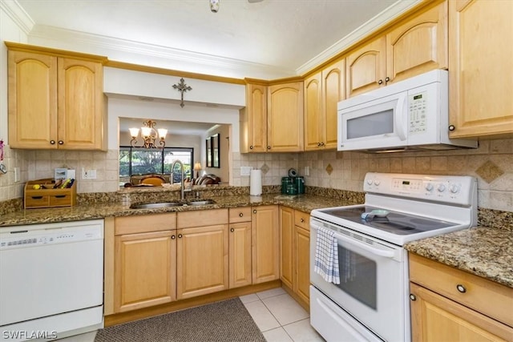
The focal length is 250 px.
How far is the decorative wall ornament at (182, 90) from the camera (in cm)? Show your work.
Edges: (181, 77), (183, 107)
Real span: about 29.3 cm
Span in the image = sqrt((183 - 181)^2 + (107 - 77)^2) = 30 px
Depth = focal length * real span / span in the image = 250 * 29.3 / 30 = 244.2 cm
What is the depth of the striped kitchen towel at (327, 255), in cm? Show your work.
Edges: (325, 228), (327, 282)
Real span: about 34.9 cm
Span in the image = sqrt((327 - 325)^2 + (282 - 228)^2) = 54 px
Depth = focal length * real span / span in the image = 250 * 34.9 / 54 = 161.6 cm
